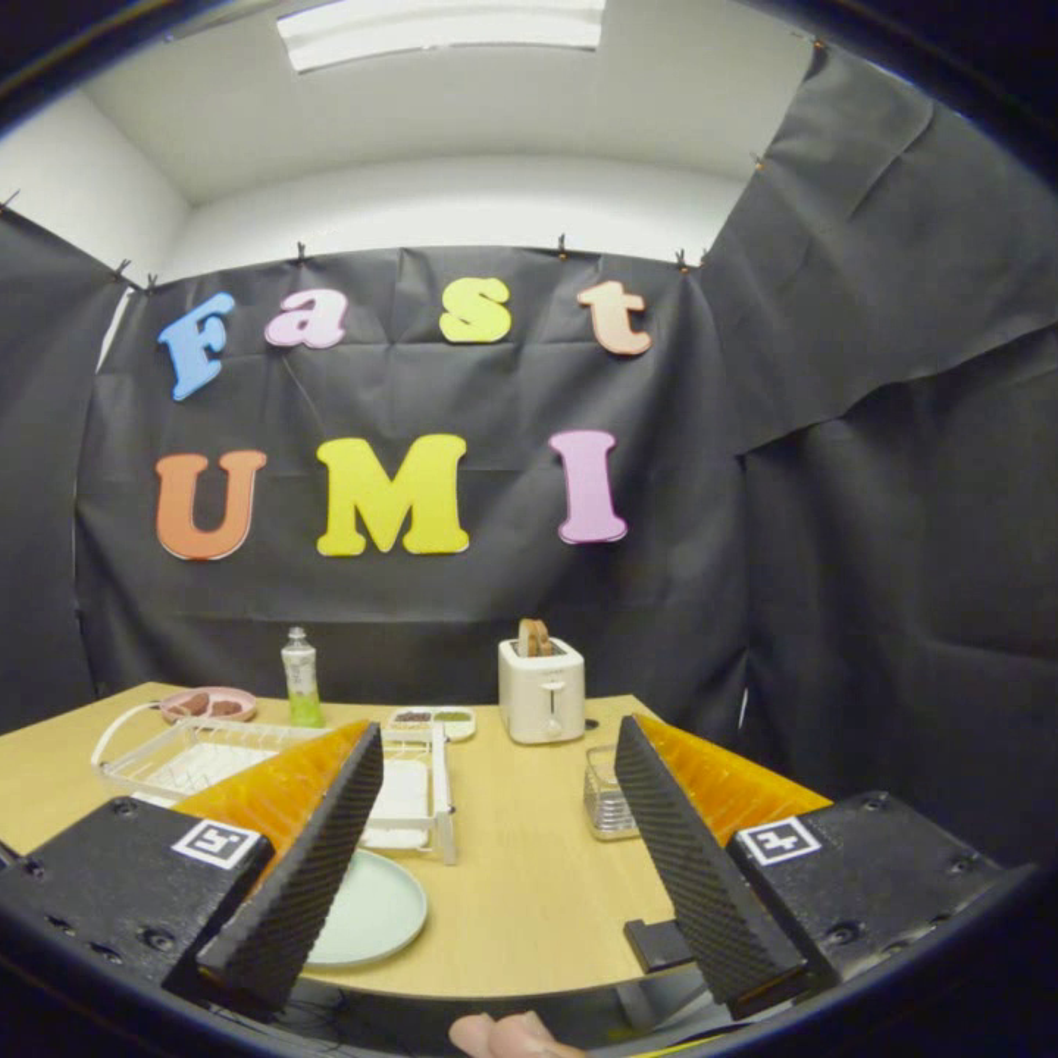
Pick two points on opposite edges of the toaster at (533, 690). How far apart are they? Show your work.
True size: about 13.8 cm
Endpoints: (498, 690), (584, 690)
Apparent size = 584 - 498 = 86 px
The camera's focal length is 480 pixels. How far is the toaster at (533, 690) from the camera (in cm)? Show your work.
Distance from the camera = focal length * true size / apparent size = 480 * 13.8 / 86 = 77.0 cm
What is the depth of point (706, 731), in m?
1.107
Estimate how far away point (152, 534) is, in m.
0.963
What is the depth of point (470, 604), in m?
1.079
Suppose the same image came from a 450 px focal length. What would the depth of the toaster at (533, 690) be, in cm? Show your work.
Distance from the camera = focal length * true size / apparent size = 450 * 13.8 / 86 = 72.2 cm
